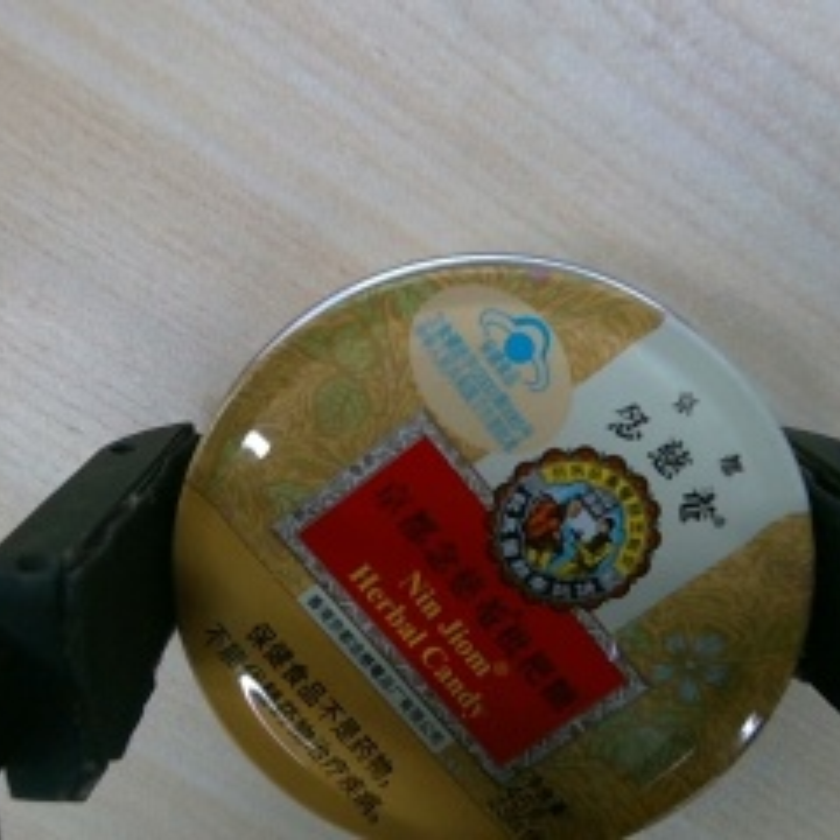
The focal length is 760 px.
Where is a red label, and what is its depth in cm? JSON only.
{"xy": [516, 670], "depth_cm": 7.3}
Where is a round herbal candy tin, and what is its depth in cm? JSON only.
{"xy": [495, 533], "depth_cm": 7.1}
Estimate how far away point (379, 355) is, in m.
0.069
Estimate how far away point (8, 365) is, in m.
0.105
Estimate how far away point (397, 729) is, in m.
0.075
